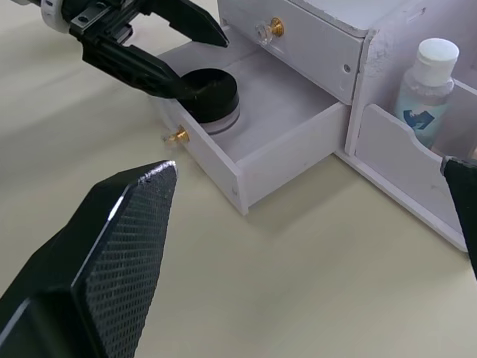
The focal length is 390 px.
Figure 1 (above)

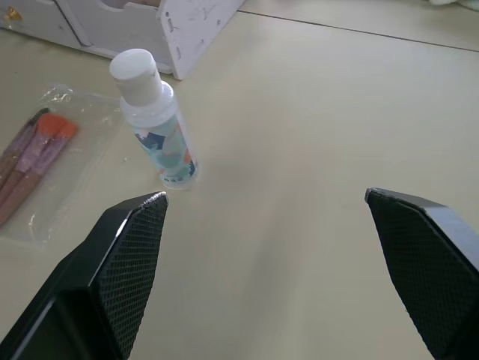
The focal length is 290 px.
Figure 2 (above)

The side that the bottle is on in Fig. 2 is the left.
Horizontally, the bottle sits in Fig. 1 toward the right.
